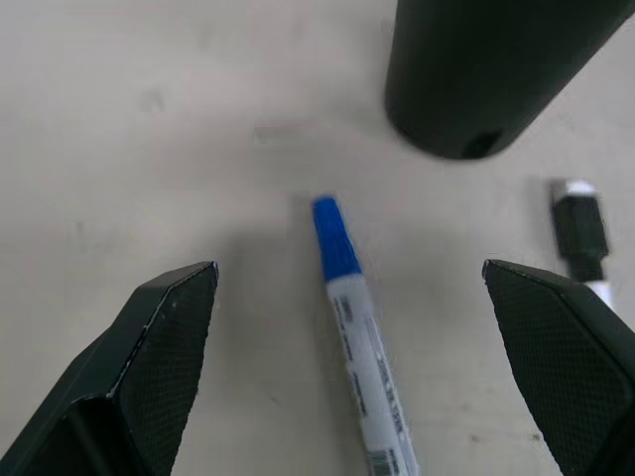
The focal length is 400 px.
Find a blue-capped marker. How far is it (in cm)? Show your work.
Pixel: (356, 338)
Edge pixels: (342, 344), (380, 333)
Apparent size = √((380 - 342)² + (344 - 333)²) = 40 px
Real size ≈ 1.3 cm
Depth = focal length × real size / apparent size = 400 × 1.3 / 40 = 13.0 cm
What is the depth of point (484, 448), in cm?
12.3
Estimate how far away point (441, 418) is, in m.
0.13
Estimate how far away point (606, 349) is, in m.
0.06
